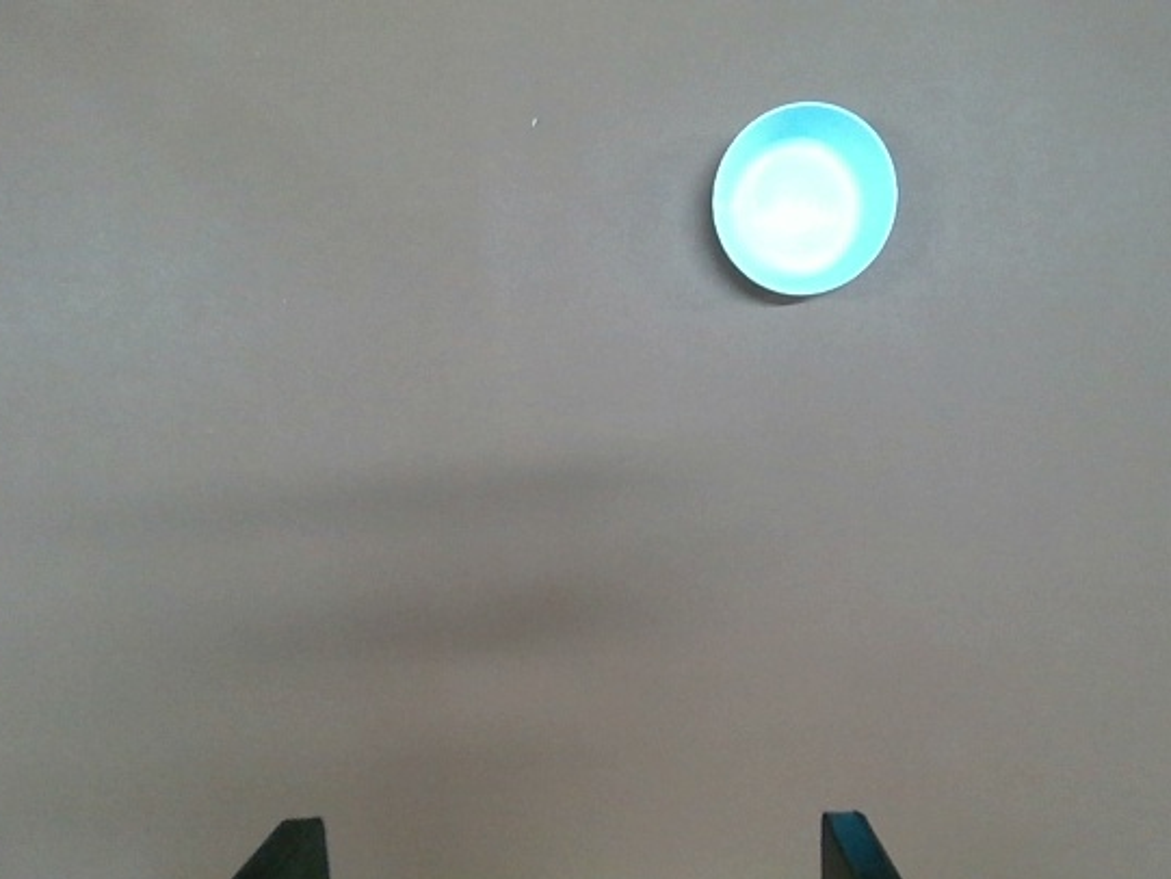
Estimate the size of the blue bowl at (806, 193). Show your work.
True span ≈ 12.1 cm
Opposite edges: (762, 284), (848, 111)
Span in the image = √((848 − 762)² + (284 − 111)²) = 193 px
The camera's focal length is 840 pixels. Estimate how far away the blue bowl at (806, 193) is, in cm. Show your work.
Depth = focal length × true span / span in the image = 840 × 12.1 / 193 = 52.7 cm
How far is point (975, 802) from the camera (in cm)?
67.0
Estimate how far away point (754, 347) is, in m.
0.603
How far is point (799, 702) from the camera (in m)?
0.659
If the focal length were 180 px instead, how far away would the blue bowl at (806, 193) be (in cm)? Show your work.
Depth = focal length × true span / span in the image = 180 × 12.1 / 193 = 11.3 cm
